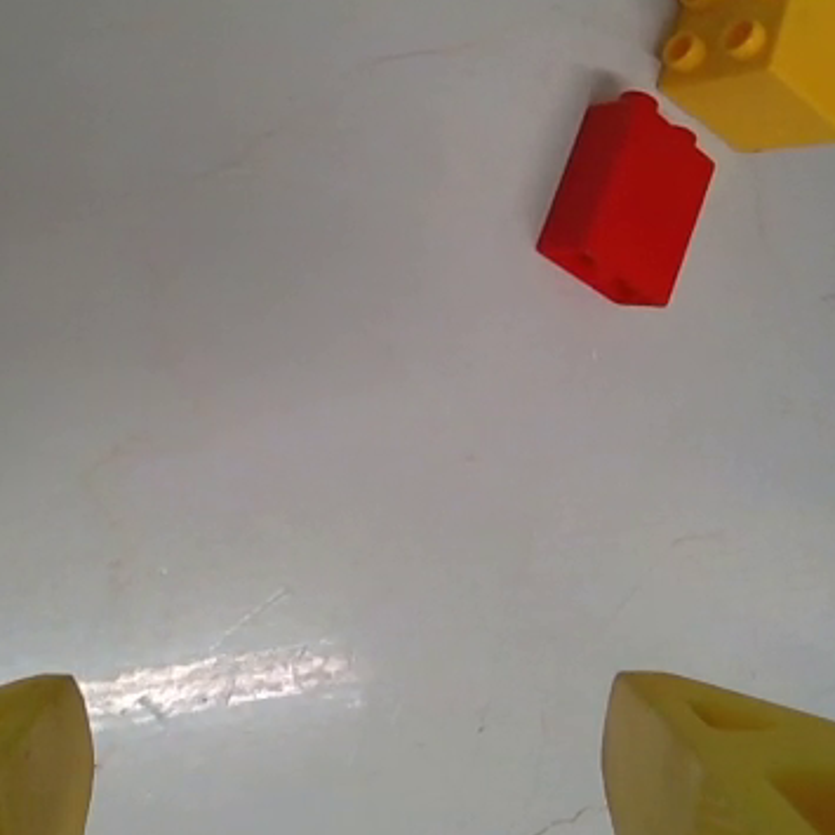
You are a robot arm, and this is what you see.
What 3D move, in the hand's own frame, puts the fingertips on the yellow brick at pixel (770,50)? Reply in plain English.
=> 96 mm to the right, 49 mm up and 148 mm forward in the hand's frame.
